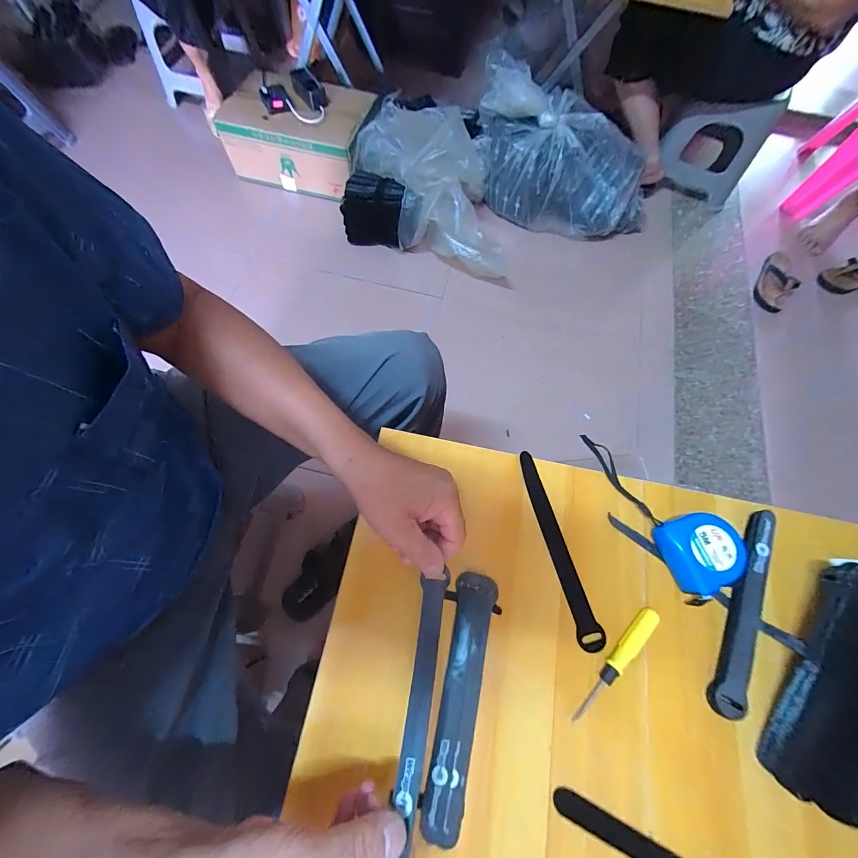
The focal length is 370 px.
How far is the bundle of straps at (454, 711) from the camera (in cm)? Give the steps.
Edge pixels: (480, 573), (438, 846)
Real span: about 24.9 cm
Apparent span = sqrt((480 - 438)^2 + (846 - 573)^2) = 276 px
Distance = focal length * real span / apparent span = 370 * 24.9 / 276 = 33.4 cm
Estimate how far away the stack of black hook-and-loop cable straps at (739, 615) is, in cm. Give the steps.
Edge pixels: (760, 510), (724, 718)
Real span: about 20.6 cm
Apparent span = sqrt((760 - 724)^2 + (718 - 510)^2) = 211 px
Distance = focal length * real span / apparent span = 370 * 20.6 / 211 = 36.1 cm
